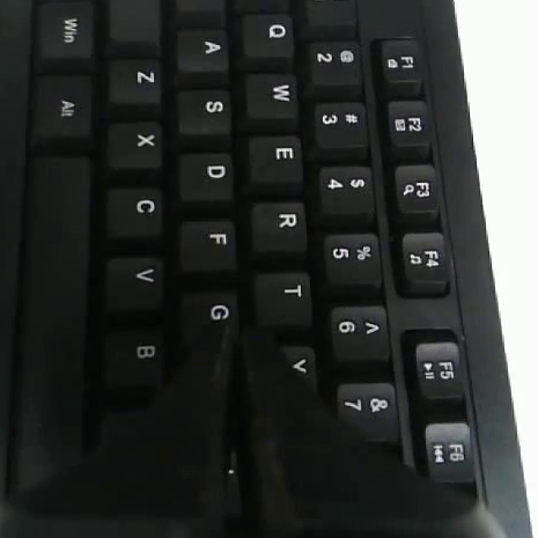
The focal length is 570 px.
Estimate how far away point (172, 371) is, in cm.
14.1
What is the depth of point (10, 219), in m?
0.151
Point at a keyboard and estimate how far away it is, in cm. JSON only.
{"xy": [197, 156], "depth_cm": 15.4}
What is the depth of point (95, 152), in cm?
15.5
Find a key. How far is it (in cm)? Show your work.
Pixel: (65, 35)
Edge pixels: (37, 37), (94, 37)
Size in pixels = 94 − 37 = 57 px
True size ≈ 1.6 cm
Depth = focal length × true size / size in pixels = 570 × 1.6 / 57 = 16.0 cm
